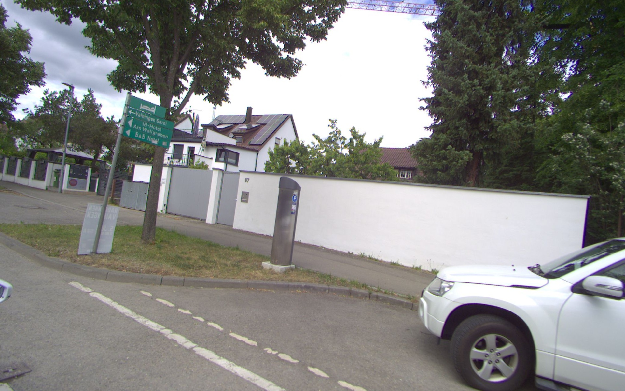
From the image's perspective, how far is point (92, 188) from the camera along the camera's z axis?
20060 mm

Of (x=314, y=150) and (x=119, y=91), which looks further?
(x=314, y=150)

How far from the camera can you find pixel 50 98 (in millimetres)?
20165

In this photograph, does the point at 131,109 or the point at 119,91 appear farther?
the point at 119,91

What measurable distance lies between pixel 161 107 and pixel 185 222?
699 centimetres

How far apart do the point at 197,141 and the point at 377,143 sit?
17596 millimetres

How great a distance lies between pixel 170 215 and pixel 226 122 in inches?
1070

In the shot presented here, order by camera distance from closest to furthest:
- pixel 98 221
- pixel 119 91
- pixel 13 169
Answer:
pixel 98 221
pixel 119 91
pixel 13 169

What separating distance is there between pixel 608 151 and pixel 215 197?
12769 mm

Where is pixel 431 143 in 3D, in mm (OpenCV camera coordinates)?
(3575, -1785, 9745)

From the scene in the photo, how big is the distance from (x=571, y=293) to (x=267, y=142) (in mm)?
32678

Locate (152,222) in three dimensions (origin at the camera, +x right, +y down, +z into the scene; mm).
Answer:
(-3547, 383, 7059)

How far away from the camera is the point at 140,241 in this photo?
705cm

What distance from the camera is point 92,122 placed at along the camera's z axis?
63.3ft

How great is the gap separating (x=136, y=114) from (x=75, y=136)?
54.8 feet

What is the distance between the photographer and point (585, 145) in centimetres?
773

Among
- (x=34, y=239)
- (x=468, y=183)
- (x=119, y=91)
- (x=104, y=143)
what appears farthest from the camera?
(x=104, y=143)

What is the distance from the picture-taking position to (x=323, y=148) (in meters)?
24.7

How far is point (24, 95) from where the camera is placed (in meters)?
17.9

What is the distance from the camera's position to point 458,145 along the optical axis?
9410 mm

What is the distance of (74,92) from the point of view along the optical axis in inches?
741

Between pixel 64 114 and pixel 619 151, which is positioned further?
pixel 64 114

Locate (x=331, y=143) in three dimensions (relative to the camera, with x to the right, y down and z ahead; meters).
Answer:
(1.37, -4.55, 24.90)
